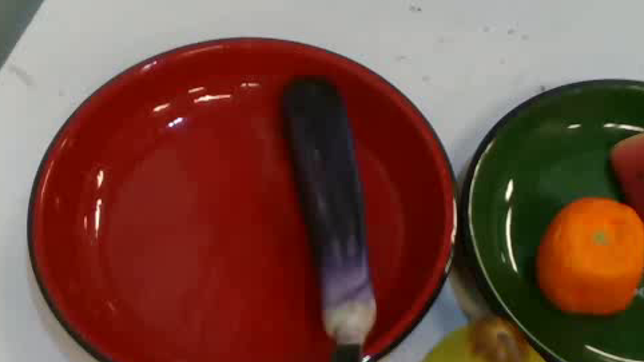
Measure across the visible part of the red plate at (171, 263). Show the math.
Actual size ≈ 23.7 cm
Edge pixels: (30, 219), (454, 219)
Size in pixels = 454 − 30 = 424 px
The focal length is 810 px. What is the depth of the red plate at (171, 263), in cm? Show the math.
Depth = focal length × actual size / size in pixels = 810 × 23.7 / 424 = 45.3 cm
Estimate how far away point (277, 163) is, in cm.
51.5
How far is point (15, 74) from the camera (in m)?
0.54
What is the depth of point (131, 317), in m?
0.46
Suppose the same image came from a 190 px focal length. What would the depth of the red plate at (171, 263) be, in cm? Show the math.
Depth = focal length × actual size / size in pixels = 190 × 23.7 / 424 = 10.6 cm
